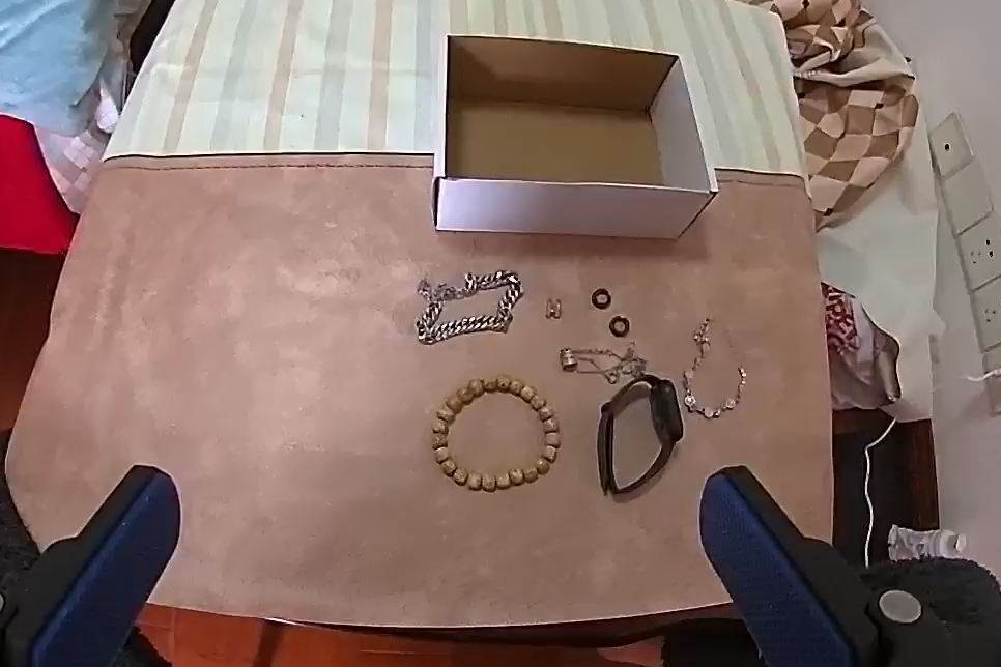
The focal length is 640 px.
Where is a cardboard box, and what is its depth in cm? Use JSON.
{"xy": [554, 136], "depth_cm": 47.2}
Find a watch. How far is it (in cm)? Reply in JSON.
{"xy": [664, 403], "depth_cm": 38.5}
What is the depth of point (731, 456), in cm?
38.7
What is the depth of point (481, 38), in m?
0.417
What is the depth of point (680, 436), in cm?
37.6
